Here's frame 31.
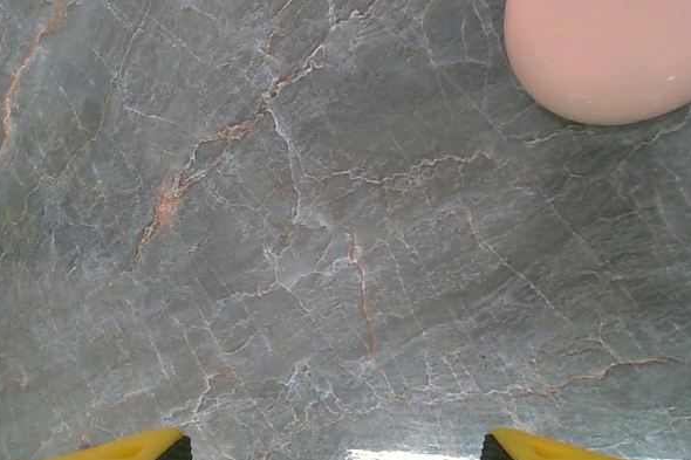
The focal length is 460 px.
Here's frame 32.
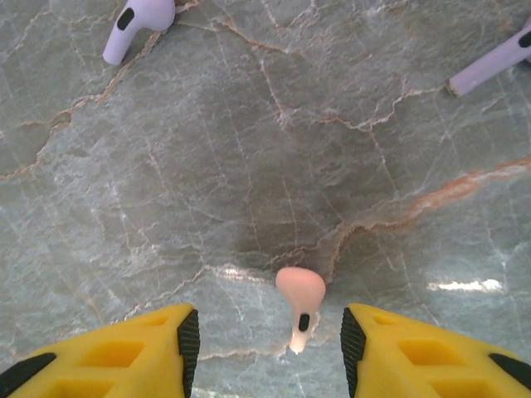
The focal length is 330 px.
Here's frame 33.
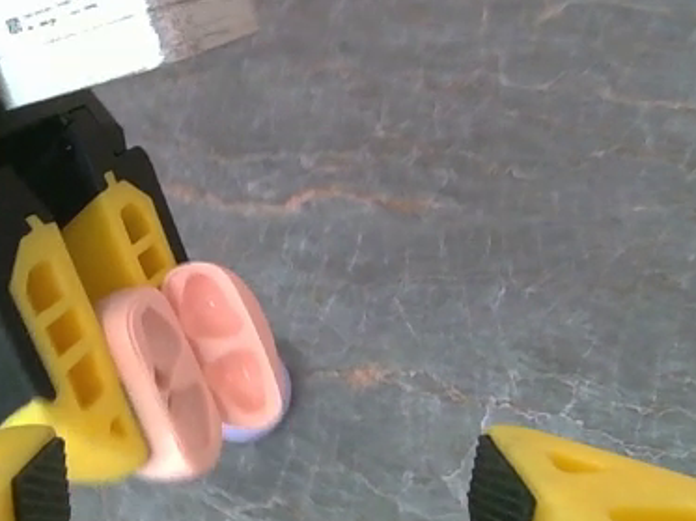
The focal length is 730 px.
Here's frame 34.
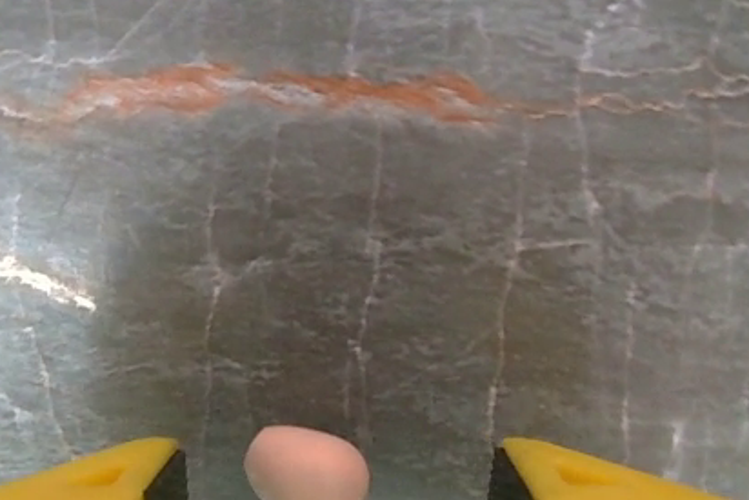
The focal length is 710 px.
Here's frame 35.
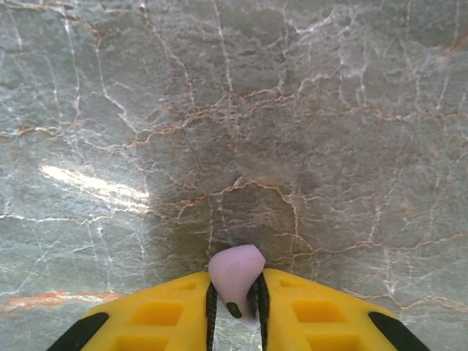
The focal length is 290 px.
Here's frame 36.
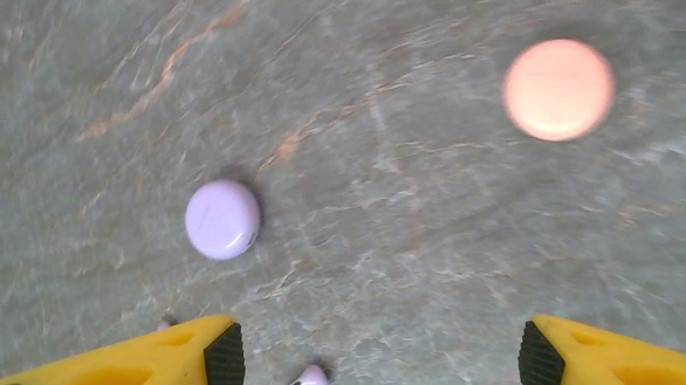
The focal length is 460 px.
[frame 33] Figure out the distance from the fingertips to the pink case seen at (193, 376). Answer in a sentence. Measured from the fingertips, the pink case seen at (193, 376) is 9.0 cm away.
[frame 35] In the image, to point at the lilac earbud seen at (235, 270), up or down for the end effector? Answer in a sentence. In the camera picture, the jaws need to travel toward the lilac earbud seen at (235, 270) by going up.
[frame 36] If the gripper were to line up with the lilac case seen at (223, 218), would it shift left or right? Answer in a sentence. To grasp the lilac case seen at (223, 218), the jaws have to slide left.
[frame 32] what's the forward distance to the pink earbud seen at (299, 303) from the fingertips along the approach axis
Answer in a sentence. Moving straight along its axis, the tool tip reaches the level of the pink earbud seen at (299, 303) after 0.9 cm.
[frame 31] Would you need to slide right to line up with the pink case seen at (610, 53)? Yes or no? yes
